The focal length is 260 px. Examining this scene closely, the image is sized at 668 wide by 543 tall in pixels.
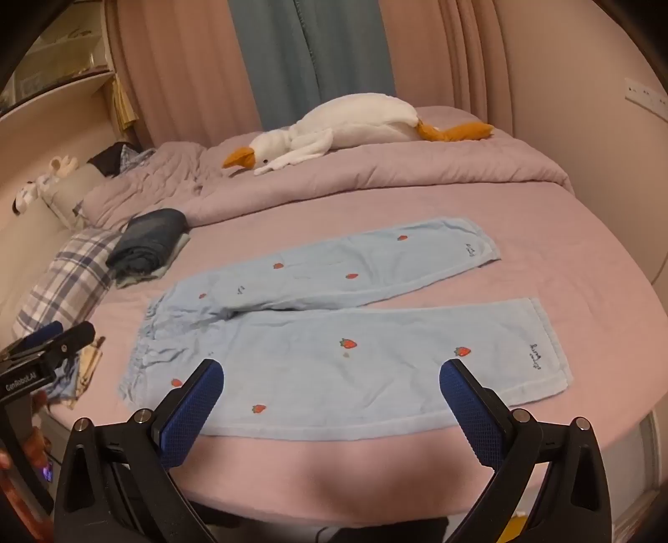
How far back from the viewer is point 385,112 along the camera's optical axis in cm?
66.5

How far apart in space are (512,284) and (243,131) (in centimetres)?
147.9

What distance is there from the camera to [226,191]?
2.251 feet

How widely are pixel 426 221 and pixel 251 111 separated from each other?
1248 millimetres

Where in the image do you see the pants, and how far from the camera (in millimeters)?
[355, 355], 315 millimeters

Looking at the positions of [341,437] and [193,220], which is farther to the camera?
[193,220]

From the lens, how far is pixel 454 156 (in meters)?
0.586

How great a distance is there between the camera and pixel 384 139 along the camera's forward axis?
27.85 inches

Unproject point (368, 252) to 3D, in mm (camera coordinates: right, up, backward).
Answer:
(61, 60, -455)

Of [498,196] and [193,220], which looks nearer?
[498,196]

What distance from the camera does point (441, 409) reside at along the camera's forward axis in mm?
243

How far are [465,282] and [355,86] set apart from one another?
4.020ft

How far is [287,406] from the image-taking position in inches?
11.09

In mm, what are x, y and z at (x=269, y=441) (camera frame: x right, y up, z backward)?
(-73, -177, -253)

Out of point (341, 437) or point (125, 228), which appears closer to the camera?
point (341, 437)

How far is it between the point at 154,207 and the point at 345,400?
0.942 m

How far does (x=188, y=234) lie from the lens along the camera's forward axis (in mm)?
713

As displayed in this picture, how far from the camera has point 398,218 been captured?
52.0cm
